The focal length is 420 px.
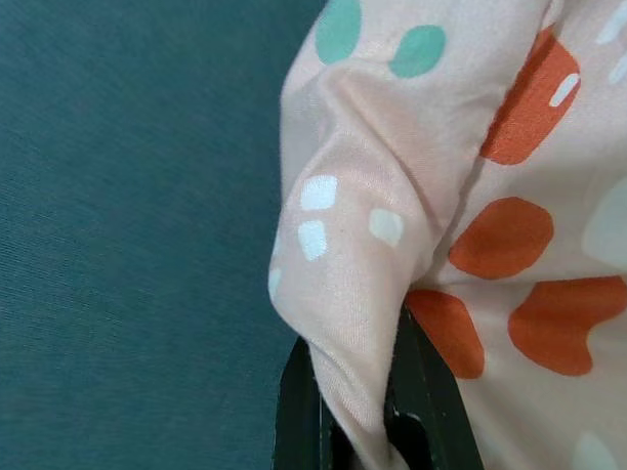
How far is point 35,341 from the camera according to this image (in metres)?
0.140

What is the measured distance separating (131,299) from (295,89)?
0.336 ft

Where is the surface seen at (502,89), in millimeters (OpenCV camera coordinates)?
(39, -30, 84)

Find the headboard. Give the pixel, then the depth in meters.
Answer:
[124, 226], 0.152 meters

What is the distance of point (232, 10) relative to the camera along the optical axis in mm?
174

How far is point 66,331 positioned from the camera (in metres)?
0.144

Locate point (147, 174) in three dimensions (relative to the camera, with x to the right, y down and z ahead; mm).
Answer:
(-62, -23, 156)

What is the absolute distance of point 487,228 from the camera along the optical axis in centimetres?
9.8

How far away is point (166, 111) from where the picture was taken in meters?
0.160

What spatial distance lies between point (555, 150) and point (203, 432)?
0.152 metres

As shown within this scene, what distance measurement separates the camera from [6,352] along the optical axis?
0.137m

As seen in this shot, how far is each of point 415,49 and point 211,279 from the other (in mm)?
115

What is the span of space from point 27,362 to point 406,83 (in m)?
0.146

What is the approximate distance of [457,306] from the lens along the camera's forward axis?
0.104m

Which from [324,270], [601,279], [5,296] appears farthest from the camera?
[5,296]

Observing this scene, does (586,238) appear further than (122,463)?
No

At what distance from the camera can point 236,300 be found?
0.550 ft

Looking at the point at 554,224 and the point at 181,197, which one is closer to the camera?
the point at 554,224
